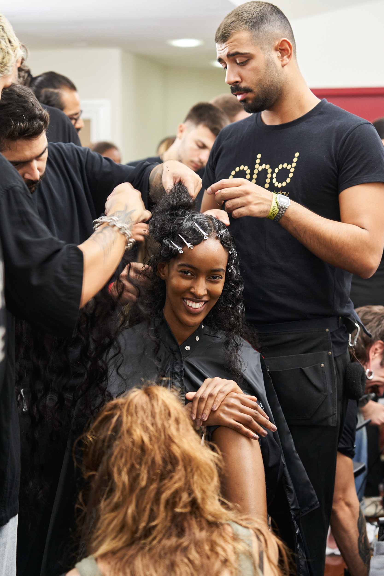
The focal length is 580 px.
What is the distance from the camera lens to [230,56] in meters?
1.88

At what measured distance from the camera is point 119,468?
1.02 meters

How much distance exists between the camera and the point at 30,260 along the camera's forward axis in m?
1.07

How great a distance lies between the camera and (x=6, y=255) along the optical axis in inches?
42.2

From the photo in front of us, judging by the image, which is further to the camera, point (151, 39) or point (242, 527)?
point (151, 39)

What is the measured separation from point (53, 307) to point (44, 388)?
67 cm

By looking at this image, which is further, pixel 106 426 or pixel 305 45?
pixel 305 45

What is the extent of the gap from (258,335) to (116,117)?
5.54 metres

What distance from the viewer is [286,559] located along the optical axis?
1231 millimetres

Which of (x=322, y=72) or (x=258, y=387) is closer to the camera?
(x=258, y=387)

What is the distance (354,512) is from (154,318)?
3.52ft

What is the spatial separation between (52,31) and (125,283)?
518cm

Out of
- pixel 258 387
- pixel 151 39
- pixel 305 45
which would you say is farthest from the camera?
pixel 151 39

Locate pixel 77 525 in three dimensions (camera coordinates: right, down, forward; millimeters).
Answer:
(-307, 638, 1555)

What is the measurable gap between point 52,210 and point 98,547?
42.8 inches

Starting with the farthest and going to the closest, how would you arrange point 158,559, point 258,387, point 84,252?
point 258,387, point 84,252, point 158,559

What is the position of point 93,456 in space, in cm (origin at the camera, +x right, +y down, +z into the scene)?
(-19, 33, 113)

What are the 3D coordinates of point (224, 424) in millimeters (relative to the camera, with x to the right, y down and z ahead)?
(84, 353, 1491)

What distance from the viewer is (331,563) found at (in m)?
2.53

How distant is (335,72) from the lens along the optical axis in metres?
4.90

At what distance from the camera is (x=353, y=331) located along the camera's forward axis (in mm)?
2002

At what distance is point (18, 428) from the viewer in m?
1.29

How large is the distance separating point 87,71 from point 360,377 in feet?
19.6
